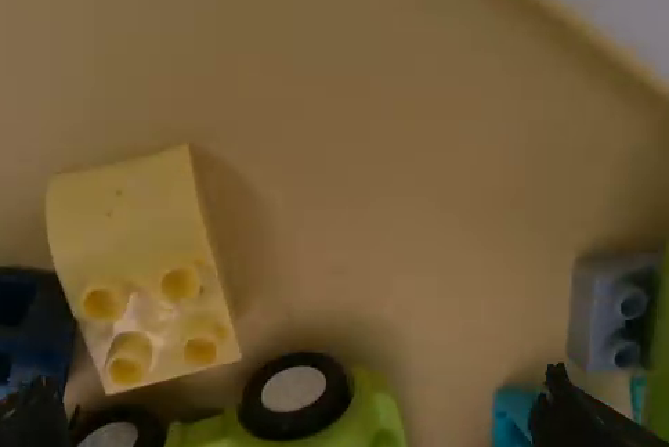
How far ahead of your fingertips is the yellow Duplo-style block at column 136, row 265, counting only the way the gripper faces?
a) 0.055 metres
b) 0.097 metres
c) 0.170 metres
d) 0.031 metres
d) 0.031 metres
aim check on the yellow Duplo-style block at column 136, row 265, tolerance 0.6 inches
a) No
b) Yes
a) No
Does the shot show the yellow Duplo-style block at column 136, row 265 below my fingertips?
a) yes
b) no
b) no
